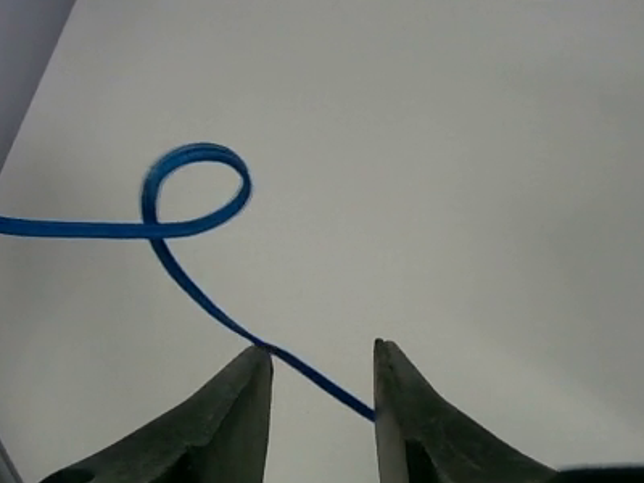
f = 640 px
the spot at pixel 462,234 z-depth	0.280 m.
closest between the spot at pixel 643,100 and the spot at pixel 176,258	The spot at pixel 643,100.
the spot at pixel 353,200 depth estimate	0.327 m.
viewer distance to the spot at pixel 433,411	0.098 m.
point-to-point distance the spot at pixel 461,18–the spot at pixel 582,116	0.088 m.
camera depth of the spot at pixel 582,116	0.259 m.
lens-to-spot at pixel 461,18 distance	0.313 m.
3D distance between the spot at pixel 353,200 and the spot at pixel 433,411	0.234 m.
